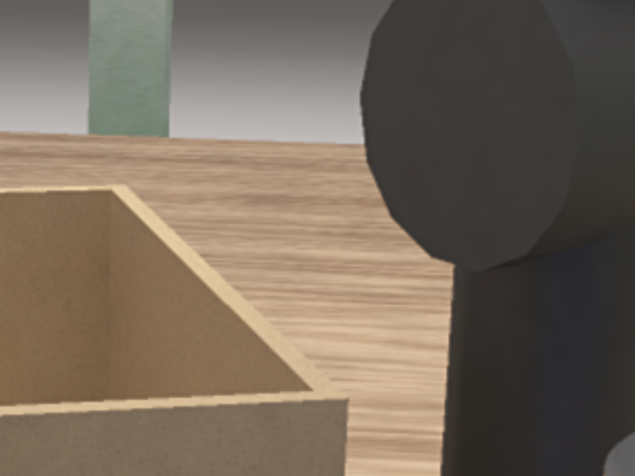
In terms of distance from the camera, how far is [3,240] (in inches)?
28.00

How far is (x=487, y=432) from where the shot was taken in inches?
21.81

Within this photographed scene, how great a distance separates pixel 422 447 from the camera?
82.1 cm

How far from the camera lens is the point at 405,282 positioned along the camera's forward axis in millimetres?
1090

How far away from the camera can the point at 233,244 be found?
1161 millimetres

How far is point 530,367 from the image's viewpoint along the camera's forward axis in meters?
0.54

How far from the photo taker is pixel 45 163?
4.517ft

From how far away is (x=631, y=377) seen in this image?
1.793ft

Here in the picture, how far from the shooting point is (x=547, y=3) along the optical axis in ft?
1.65

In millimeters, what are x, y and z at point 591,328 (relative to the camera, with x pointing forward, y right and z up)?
(539, 74, -25)
